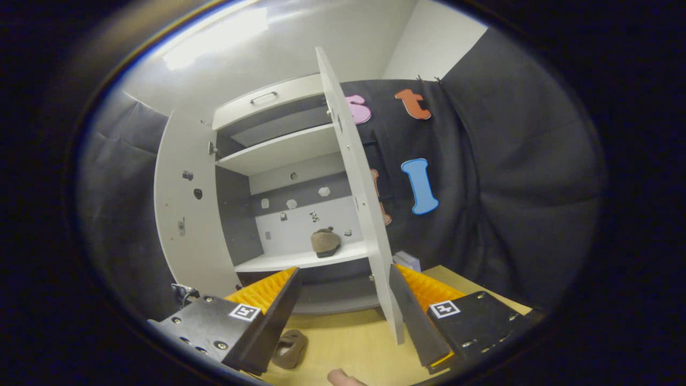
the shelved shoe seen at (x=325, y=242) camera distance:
51.4 cm
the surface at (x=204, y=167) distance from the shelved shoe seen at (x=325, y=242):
50.7 cm
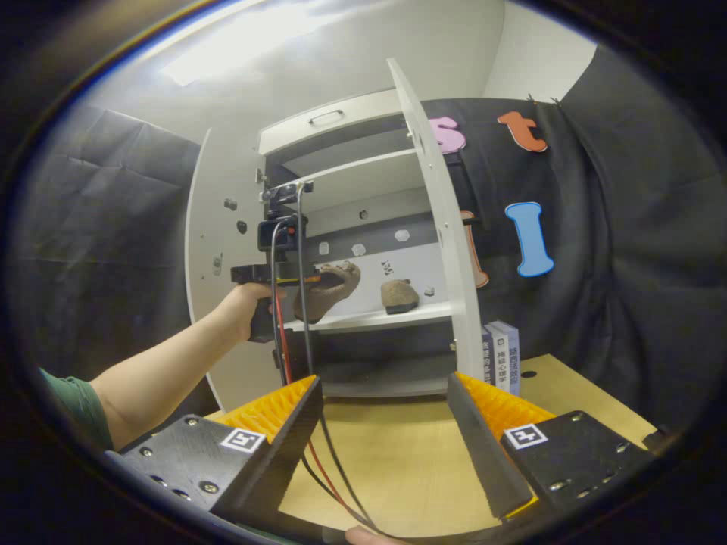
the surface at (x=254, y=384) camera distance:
47.6 cm
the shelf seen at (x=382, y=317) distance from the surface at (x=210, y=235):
45.2 cm
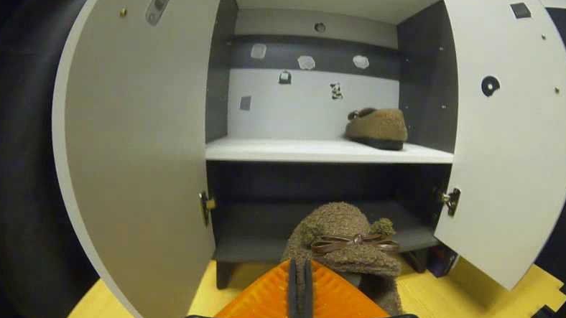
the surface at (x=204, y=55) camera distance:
27.5 cm
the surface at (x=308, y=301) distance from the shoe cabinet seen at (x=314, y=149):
29.5 cm
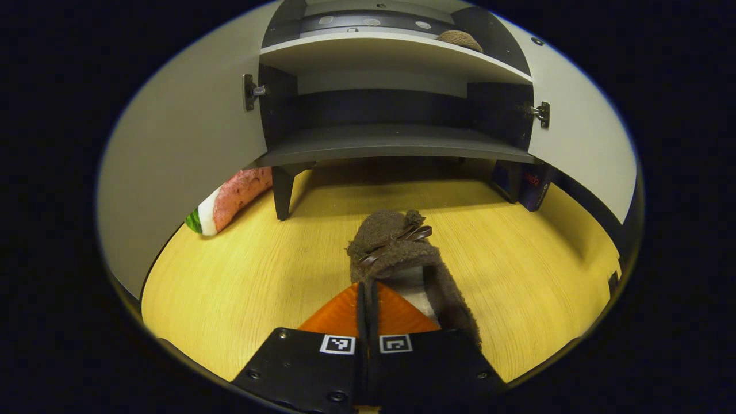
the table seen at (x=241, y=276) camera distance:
18.6 cm
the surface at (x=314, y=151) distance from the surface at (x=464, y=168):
40.2 cm
